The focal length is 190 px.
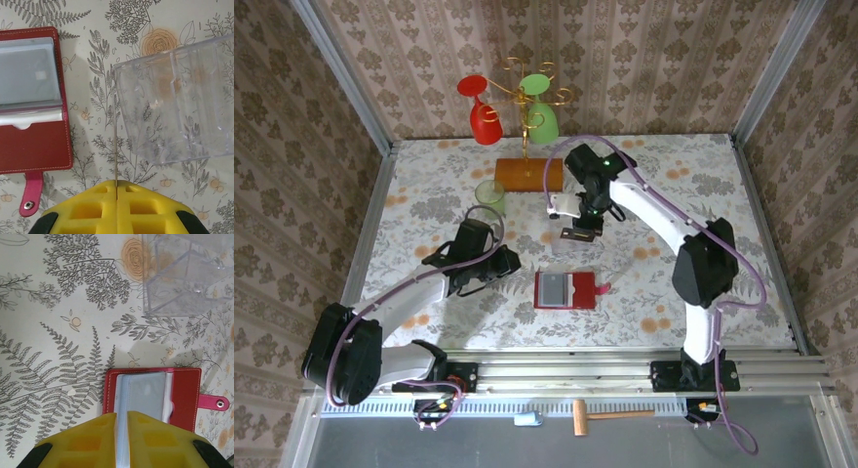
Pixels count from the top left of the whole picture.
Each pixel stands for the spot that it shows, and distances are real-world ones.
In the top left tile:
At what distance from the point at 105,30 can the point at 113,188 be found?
6.88 inches

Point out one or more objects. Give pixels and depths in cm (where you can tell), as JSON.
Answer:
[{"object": "holder", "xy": [15, 102], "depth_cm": 20.2}, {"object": "thin credit card", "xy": [115, 146], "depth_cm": 22.7}, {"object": "clear plastic box", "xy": [190, 112]}]

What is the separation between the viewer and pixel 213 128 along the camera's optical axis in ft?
0.741

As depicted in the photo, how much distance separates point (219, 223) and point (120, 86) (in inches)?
8.78

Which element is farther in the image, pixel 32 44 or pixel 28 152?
pixel 28 152

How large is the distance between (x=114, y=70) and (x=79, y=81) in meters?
0.041

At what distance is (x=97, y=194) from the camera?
0.244ft

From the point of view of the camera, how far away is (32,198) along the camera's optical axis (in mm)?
216

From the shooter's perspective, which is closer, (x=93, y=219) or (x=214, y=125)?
(x=93, y=219)

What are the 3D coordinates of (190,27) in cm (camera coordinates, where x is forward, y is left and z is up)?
(20.4, -7.9, 9.6)

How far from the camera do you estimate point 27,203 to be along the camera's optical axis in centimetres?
21.0

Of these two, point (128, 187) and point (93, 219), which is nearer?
point (93, 219)

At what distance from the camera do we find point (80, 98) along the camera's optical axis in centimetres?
21.6

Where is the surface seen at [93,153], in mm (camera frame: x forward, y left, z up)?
(229, 28, -44)

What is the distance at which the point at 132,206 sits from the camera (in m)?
0.070

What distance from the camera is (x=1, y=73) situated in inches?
7.71

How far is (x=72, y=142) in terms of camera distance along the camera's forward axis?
0.226 meters

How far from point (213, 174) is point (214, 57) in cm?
14.1
